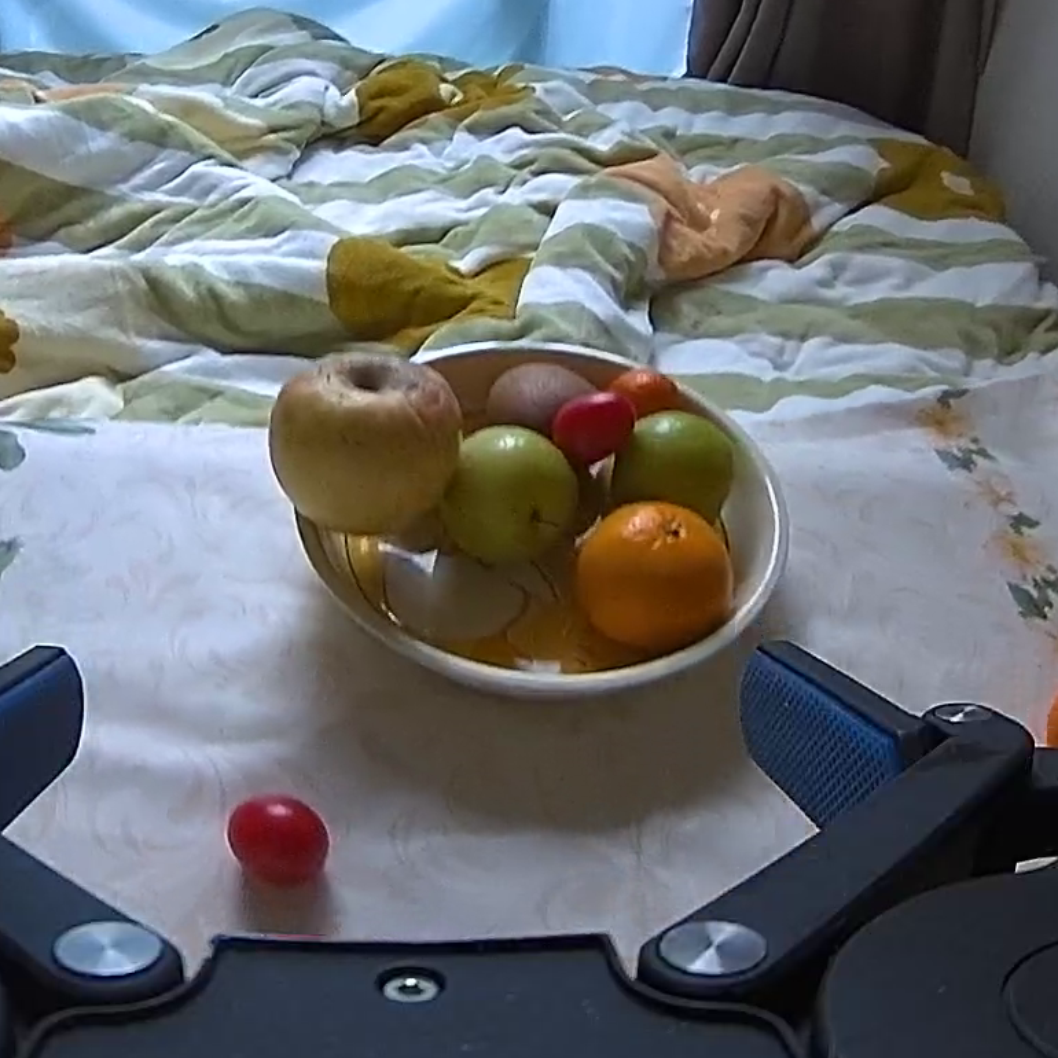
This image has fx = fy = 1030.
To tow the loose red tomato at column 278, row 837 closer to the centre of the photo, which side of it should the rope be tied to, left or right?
Right

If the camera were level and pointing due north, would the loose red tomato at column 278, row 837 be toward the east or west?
West

